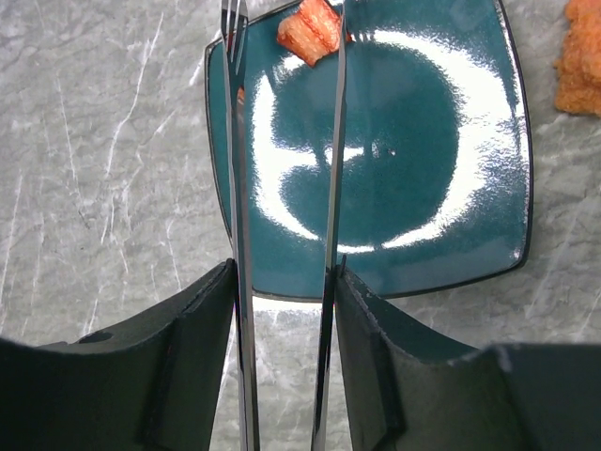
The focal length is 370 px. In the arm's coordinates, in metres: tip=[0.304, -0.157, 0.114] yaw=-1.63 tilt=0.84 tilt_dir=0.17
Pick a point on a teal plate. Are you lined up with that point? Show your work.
Teal plate: at (437, 201)
Going straight down, the gripper lands at: (323, 248)
Error right in the picture ≈ 0.066 m
Error up in the picture ≈ 0.030 m
Picture right, in the arm's axes = (cos(yaw), sin(yaw)) = (cos(-1.63), sin(-1.63)) = (-0.059, -0.998)
Picture up, in the arm's axes = (-sin(yaw), cos(yaw)) = (0.998, -0.059)
Move = error right × picture right + error up × picture up = 0.066 × (-0.059, -0.998) + 0.030 × (0.998, -0.059) = (0.026, -0.068) m
Goal = tip + move = (0.304, -0.157) + (0.026, -0.068) = (0.330, -0.225) m
Distance to move = √(0.026² + (-0.068)²) = 0.073 m
Lined up (within 0.02 m)? 0.073 ≥ 0.02, so no
